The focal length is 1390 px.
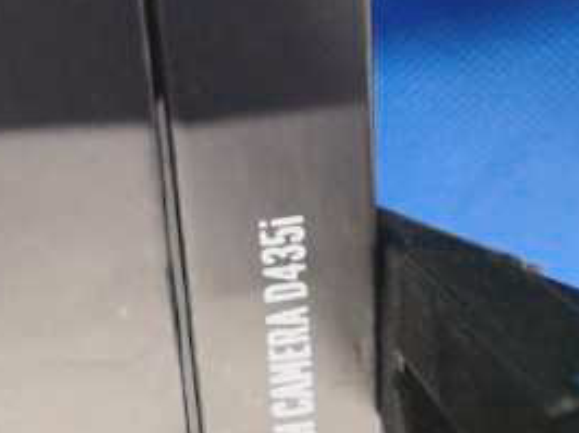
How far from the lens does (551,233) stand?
251 millimetres

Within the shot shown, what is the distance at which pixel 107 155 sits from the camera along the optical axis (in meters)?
0.138

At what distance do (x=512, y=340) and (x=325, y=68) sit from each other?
0.034m

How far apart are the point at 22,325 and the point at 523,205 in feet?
0.406

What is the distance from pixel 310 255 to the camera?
0.146 m

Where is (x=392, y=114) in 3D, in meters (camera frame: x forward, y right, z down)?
(0.233, 0.017, -0.017)

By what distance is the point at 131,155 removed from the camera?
13.8cm

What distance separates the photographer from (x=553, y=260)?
10.02 inches

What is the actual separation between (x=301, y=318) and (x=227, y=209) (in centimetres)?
1.5

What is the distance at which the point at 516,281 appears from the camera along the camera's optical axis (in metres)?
0.133

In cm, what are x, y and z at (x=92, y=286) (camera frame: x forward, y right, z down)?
(14.4, -2.0, 0.7)

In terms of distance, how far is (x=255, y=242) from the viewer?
144 mm

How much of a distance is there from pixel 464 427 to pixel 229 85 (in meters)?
0.039

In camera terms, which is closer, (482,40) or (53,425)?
(53,425)

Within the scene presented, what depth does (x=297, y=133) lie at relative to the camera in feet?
0.458

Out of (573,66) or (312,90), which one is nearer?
(312,90)

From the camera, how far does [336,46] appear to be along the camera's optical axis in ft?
0.447

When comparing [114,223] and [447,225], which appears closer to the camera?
[114,223]

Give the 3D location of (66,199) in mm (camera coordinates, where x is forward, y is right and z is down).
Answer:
(139, -22, -2)
